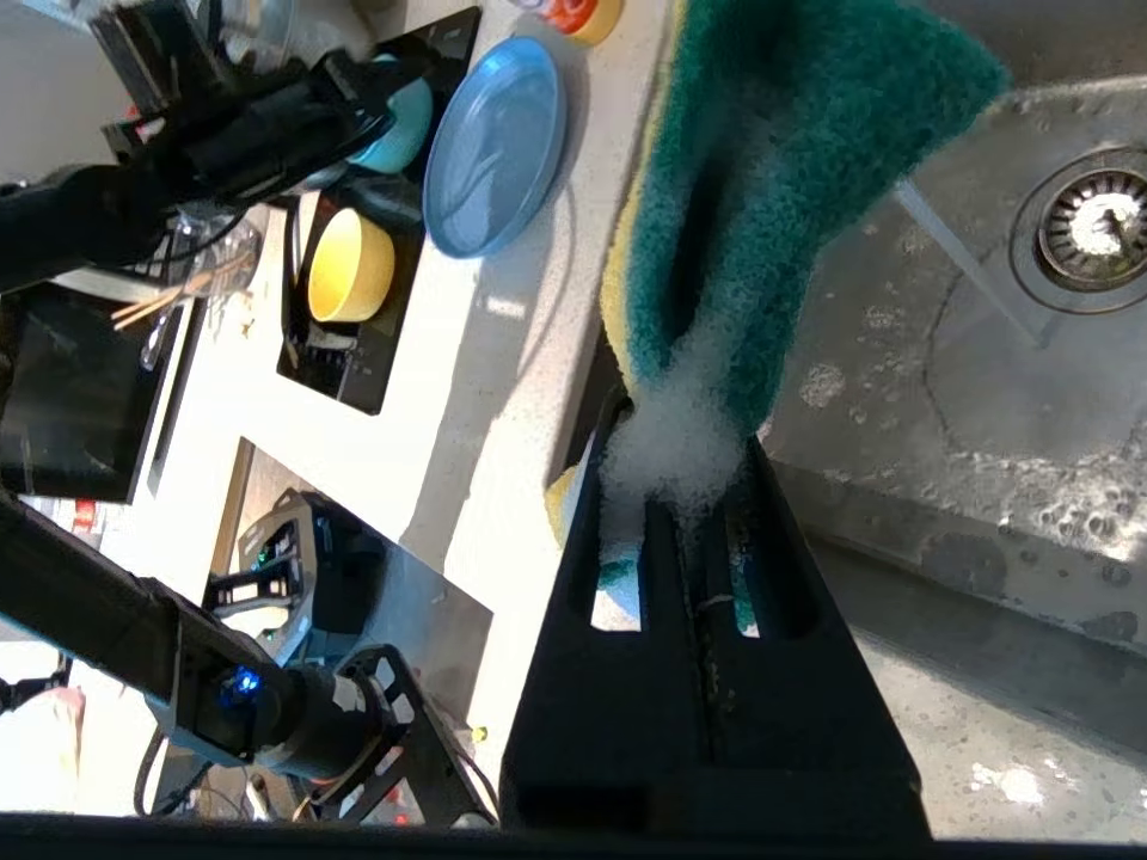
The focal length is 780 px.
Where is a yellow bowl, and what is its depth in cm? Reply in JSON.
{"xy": [347, 282], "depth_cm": 82.9}
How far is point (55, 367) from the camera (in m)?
1.26
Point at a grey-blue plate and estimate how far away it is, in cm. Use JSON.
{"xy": [495, 153], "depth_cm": 72.2}
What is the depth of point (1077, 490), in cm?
51.2
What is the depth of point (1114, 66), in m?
0.51
